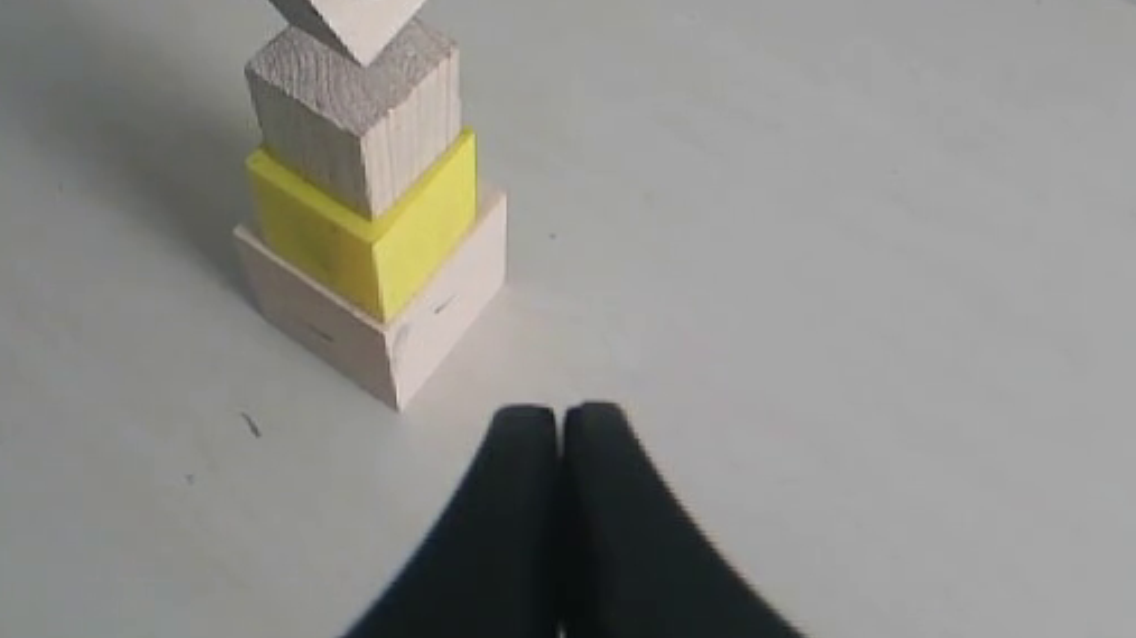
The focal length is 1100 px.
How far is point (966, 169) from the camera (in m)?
0.578
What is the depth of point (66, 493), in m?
0.467
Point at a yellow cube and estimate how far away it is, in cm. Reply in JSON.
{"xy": [382, 258], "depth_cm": 38.6}
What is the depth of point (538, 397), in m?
0.498
